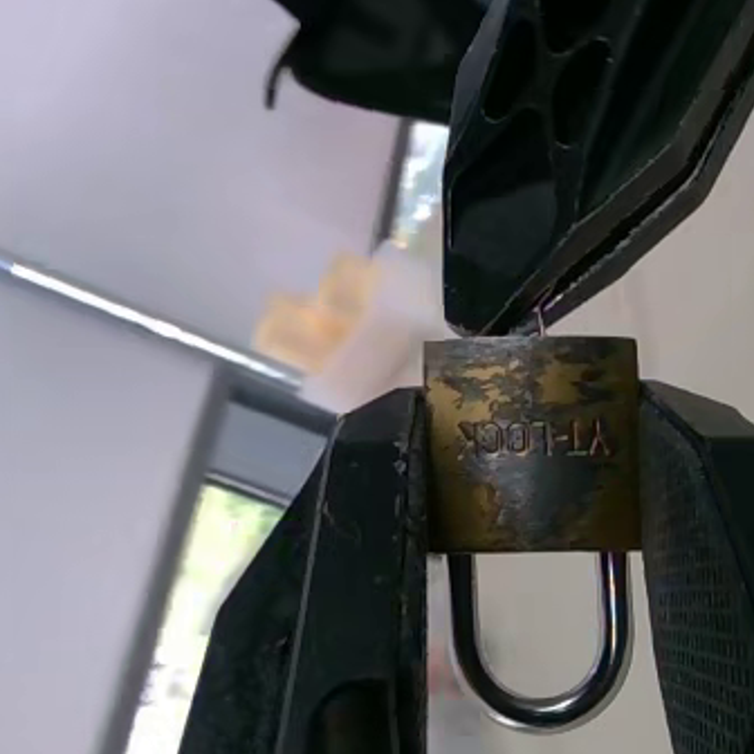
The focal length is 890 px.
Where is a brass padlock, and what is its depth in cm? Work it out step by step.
Location: (530, 414)
Opposite edges: (531, 337), (534, 550)
Size in pixels = √((534 - 531)² + (550 - 337)²) = 213 px
Real size ≈ 2.3 cm
Depth = focal length · real size / size in pixels = 890 · 2.3 / 213 = 9.6 cm
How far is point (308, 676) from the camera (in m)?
0.060
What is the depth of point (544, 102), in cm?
9.7
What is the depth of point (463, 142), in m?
0.108
